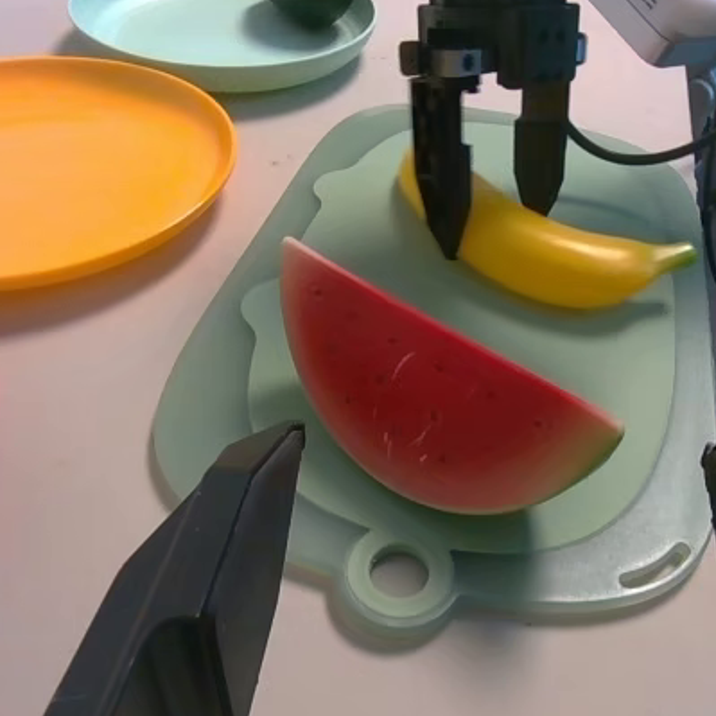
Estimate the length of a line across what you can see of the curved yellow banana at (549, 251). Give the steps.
Actual size: about 9.0 cm
Edge pixels: (466, 224), (649, 284)
Apparent size = sqrt((649 - 466)^2 + (284 - 224)^2) = 193 px
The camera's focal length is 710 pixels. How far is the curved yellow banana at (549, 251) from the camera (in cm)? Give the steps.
Distance from the camera = focal length * actual size / apparent size = 710 * 9.0 / 193 = 33.1 cm
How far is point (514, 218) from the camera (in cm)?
33.0
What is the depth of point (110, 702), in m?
0.07
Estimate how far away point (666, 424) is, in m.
0.29
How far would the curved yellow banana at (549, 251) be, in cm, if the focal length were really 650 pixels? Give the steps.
Distance from the camera = focal length * actual size / apparent size = 650 * 9.0 / 193 = 30.3 cm
